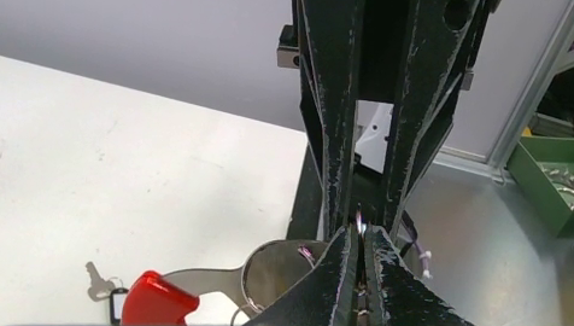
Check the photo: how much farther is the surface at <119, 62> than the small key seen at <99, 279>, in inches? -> Approx. 12.9in
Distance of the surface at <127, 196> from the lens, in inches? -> Approx. 26.9in
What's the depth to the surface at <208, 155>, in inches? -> Approx. 30.6in
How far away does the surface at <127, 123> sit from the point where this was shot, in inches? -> Approx. 31.6in
